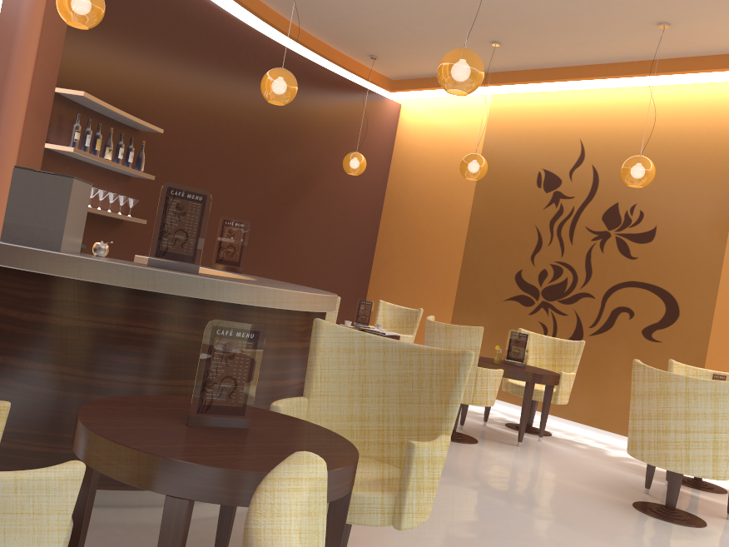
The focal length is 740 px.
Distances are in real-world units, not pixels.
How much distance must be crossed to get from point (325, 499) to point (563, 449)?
21.8ft

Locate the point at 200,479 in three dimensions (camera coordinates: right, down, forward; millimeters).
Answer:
(-417, 526, 1870)

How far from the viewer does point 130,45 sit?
6.60 metres

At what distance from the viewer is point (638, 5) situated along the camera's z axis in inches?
255

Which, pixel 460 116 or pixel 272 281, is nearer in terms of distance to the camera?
pixel 272 281

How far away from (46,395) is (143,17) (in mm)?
4624

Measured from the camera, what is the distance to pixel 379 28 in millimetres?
8185

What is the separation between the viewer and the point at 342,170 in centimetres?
987

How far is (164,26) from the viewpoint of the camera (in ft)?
23.1

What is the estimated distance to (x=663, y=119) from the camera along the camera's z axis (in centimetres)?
801

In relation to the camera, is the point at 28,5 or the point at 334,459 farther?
the point at 28,5

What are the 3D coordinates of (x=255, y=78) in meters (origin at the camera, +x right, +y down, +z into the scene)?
(-1.25, -2.24, 8.43)

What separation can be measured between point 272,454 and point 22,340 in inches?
63.2

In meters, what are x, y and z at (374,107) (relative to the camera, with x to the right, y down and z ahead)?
(0.13, -2.28, 10.17)

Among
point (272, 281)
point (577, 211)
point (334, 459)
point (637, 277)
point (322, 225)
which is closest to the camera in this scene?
point (334, 459)

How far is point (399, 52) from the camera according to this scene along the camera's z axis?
891 cm

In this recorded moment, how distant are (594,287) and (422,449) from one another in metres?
6.11

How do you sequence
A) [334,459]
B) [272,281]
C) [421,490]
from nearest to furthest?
1. [334,459]
2. [421,490]
3. [272,281]

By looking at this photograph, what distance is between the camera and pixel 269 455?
2.09 metres

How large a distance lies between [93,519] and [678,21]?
6259 millimetres

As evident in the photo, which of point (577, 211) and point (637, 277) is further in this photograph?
point (577, 211)

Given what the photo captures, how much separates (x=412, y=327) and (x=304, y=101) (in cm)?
311

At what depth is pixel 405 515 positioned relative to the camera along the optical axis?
2671 millimetres
